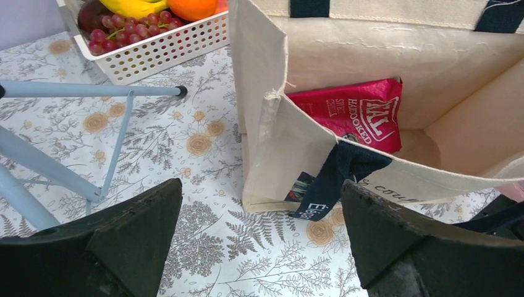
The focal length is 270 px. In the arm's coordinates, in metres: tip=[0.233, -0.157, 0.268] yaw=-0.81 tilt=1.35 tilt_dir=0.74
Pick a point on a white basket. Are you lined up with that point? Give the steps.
White basket: pixel (137, 61)
Spot straight below the gripper: (249, 247)
Offset right in the image ≈ -0.200 m
Offset up in the image ≈ 0.293 m
Image right, in the arm's axes = (cos(yaw), sin(yaw)) = (cos(-0.81), sin(-0.81)) = (0.689, -0.724)
Image up, in the arm's axes = (-sin(yaw), cos(yaw)) = (0.724, 0.689)
Move = offset right · image right + offset up · image up = -0.200 · (0.689, -0.724) + 0.293 · (0.724, 0.689) = (0.074, 0.347) m
Goal = tip + move = (0.233, -0.157) + (0.074, 0.347) = (0.307, 0.190) m
Distance to move = √(0.074² + 0.347²) = 0.355 m
Lined up (within 0.02 m)? 0.355 ≥ 0.02, so no
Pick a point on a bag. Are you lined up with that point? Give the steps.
Bag: pixel (437, 43)
Spot straight below the gripper: (249, 247)
Offset right in the image ≈ 0.187 m
Offset up in the image ≈ 0.175 m
Image right, in the arm's axes = (cos(yaw), sin(yaw)) = (cos(-0.81), sin(-0.81)) = (0.689, -0.724)
Image up, in the arm's axes = (-sin(yaw), cos(yaw)) = (0.724, 0.689)
Move = offset right · image right + offset up · image up = 0.187 · (0.689, -0.724) + 0.175 · (0.724, 0.689) = (0.256, -0.015) m
Goal = tip + move = (0.233, -0.157) + (0.256, -0.015) = (0.489, -0.172) m
Distance to move = √(0.256² + (-0.015)²) = 0.256 m
Lined up (within 0.02 m)? 0.256 ≥ 0.02, so no
